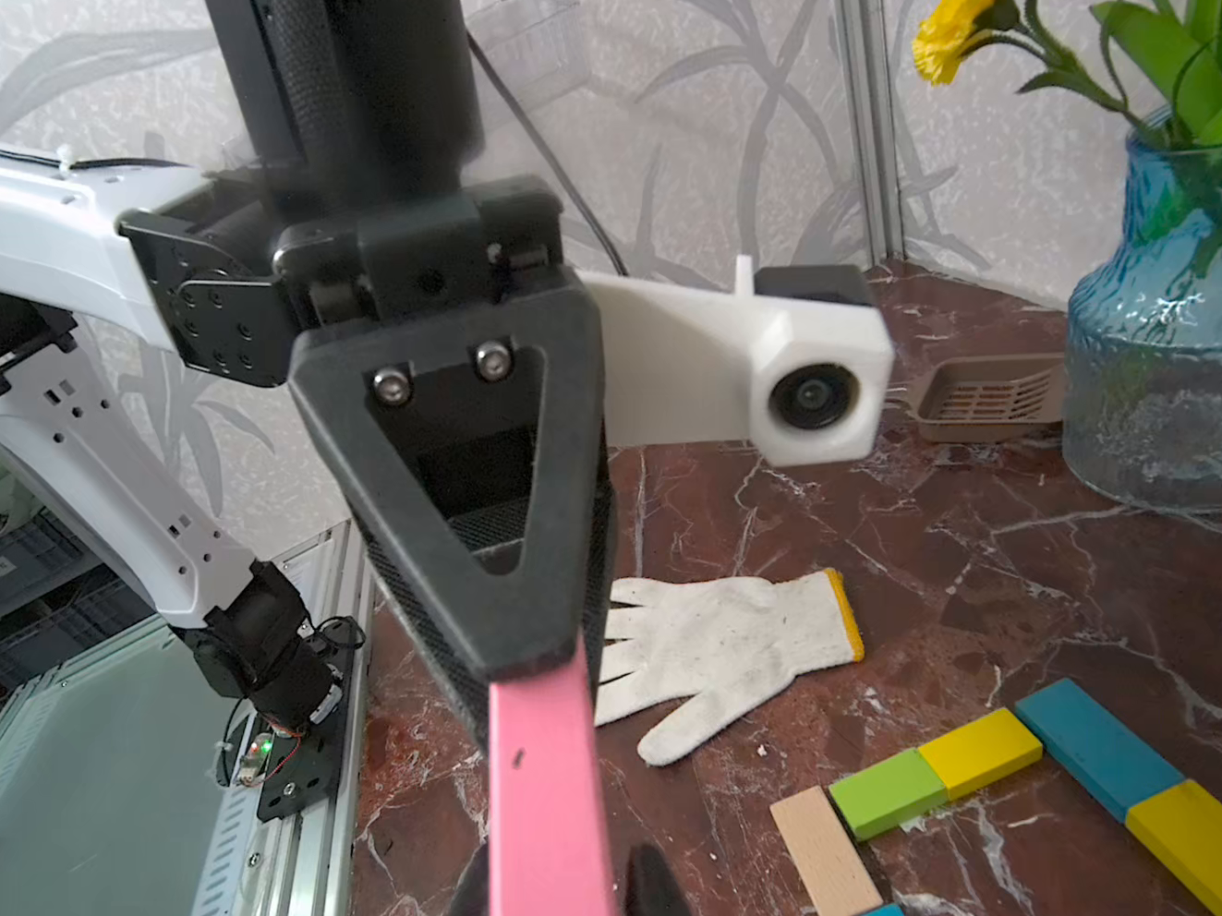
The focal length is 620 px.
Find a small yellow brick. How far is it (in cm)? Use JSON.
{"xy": [979, 753], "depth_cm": 31.6}
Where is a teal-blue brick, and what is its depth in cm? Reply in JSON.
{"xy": [1097, 762], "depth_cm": 29.1}
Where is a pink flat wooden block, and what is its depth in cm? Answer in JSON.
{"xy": [548, 789], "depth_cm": 8.2}
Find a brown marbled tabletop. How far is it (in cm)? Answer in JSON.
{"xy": [1136, 580], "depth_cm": 35.9}
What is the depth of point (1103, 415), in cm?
37.9
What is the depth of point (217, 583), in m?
0.462
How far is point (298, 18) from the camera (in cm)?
15.3
